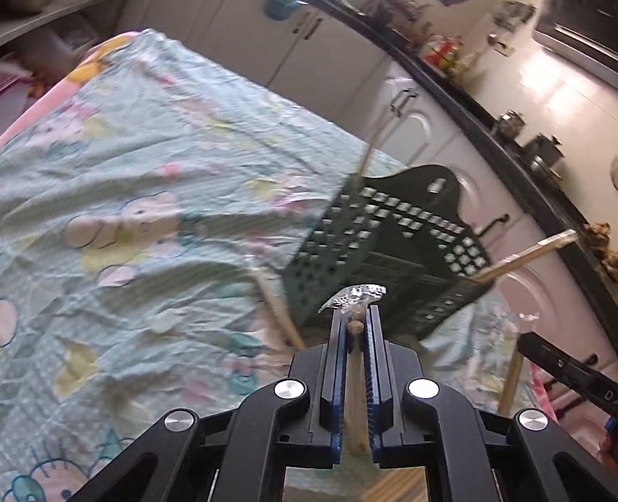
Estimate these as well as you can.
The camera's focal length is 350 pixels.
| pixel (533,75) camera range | 134 cm. |
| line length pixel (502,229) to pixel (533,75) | 122 cm. |
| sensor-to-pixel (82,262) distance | 22 cm. |
